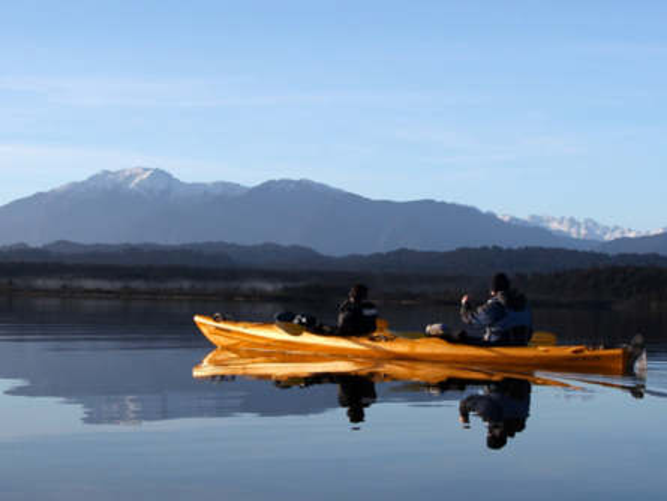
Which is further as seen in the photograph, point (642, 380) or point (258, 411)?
point (642, 380)

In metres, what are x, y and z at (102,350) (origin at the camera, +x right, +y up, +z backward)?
(-5.16, -2.23, -27.36)

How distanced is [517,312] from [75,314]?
3043cm

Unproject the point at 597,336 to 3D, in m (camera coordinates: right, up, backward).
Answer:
(8.28, -2.71, -37.29)

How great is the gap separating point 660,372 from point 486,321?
10.7 feet

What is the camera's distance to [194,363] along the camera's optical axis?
24.1 metres

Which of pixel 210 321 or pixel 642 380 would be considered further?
pixel 210 321

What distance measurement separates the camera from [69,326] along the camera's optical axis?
126ft

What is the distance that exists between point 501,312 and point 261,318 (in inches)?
1083

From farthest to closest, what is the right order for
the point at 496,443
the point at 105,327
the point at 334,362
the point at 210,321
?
the point at 105,327, the point at 210,321, the point at 334,362, the point at 496,443

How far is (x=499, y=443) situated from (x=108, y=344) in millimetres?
17840

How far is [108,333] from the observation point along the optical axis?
34337 millimetres

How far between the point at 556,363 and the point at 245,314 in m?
33.4

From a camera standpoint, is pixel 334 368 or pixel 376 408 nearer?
pixel 376 408

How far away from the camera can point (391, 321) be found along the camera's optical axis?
151 ft

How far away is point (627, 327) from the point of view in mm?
45418

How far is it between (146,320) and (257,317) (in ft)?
22.1

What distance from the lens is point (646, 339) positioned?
117ft

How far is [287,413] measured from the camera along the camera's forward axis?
52.0 feet

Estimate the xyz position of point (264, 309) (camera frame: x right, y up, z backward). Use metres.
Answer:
(-3.49, -3.02, -61.61)

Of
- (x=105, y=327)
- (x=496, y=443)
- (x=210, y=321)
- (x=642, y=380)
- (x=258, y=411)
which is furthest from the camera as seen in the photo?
(x=105, y=327)

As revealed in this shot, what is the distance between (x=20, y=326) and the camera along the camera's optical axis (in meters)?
37.9

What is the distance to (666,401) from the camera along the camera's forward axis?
56.7 feet
